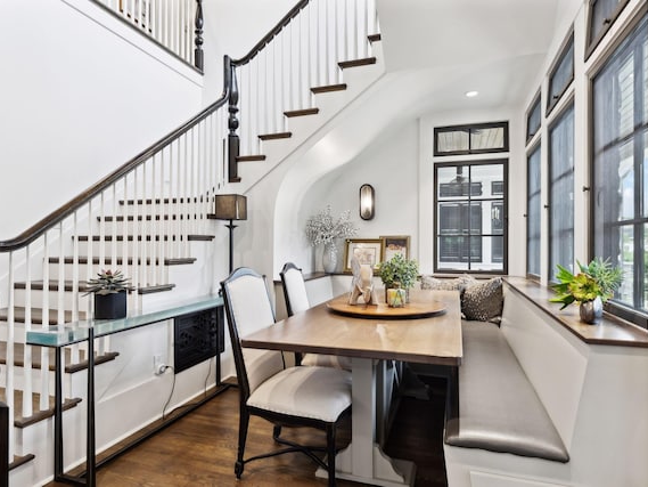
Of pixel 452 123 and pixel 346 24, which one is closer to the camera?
pixel 346 24

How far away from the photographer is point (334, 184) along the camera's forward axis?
4.92 metres

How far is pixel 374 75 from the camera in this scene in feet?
11.0

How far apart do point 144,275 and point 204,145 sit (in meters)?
1.33

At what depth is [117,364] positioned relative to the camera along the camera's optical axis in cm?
243

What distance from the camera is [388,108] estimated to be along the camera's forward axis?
3.80 metres

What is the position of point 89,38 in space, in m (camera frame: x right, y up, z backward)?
(-2.25, 1.96, -3.66)

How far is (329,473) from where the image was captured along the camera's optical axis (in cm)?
180

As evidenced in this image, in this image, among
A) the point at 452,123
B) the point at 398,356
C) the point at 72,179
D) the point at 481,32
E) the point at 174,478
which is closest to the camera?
the point at 398,356

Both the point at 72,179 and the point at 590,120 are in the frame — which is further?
the point at 72,179

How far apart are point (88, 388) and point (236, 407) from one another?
1.17 m

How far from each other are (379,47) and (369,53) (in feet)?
1.65

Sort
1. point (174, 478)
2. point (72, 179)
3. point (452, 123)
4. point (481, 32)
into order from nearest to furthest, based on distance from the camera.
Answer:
point (174, 478) → point (481, 32) → point (72, 179) → point (452, 123)

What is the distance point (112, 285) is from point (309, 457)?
1509 millimetres

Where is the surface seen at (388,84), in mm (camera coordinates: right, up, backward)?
(579, 1413, -3406)

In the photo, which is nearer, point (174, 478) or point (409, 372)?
point (174, 478)

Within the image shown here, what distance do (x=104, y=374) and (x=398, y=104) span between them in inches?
132

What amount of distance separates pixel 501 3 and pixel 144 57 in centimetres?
364

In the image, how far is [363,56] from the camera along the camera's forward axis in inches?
149

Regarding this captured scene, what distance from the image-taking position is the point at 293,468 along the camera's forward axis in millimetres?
2109

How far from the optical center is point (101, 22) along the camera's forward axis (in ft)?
12.4

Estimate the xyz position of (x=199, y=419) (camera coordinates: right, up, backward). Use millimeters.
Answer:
(-885, -1250, -2720)

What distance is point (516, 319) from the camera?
2.68 metres
